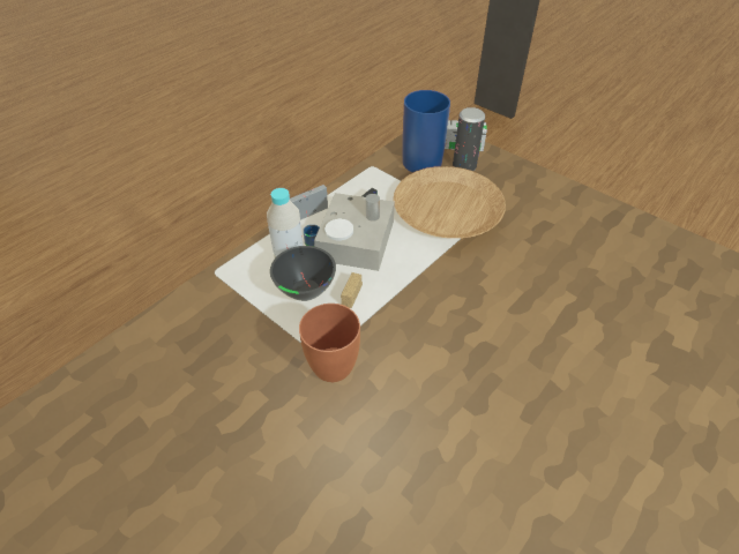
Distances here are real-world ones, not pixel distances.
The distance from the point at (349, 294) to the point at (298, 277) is 11.0 centimetres.
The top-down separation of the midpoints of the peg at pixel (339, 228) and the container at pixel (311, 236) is 6.1 centimetres.
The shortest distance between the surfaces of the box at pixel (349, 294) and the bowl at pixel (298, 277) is 2.4 centimetres.
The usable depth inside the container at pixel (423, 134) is 14.6 centimetres.
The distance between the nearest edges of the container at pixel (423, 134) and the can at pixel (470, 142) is 2.0 centimetres.
